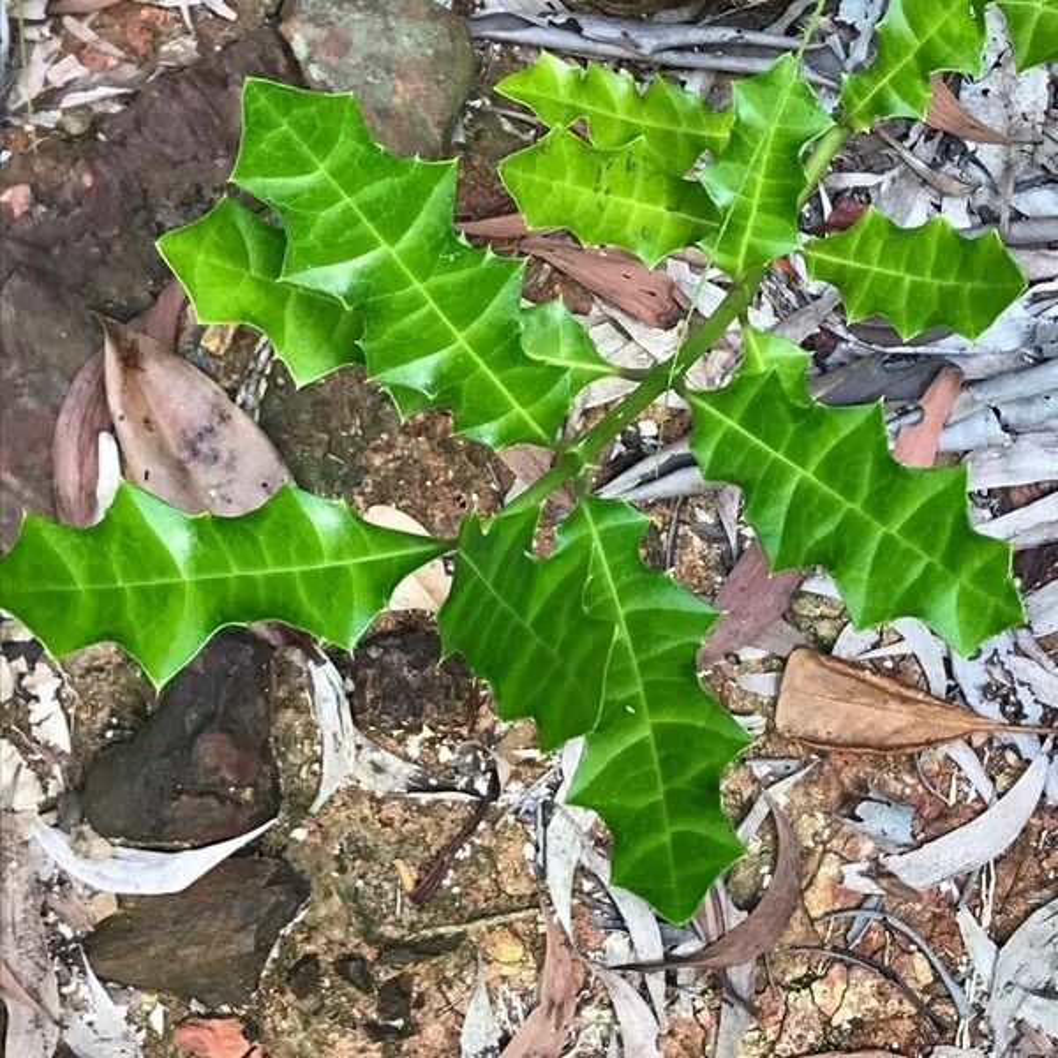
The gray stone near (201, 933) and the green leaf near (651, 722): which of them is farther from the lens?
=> The gray stone.
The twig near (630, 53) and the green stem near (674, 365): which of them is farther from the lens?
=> The twig.
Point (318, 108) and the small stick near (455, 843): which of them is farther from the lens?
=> The small stick near (455, 843).
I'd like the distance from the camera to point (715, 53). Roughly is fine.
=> About 40cm.
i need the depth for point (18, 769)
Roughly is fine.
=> About 40cm.
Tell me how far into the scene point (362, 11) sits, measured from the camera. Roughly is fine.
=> About 39cm.
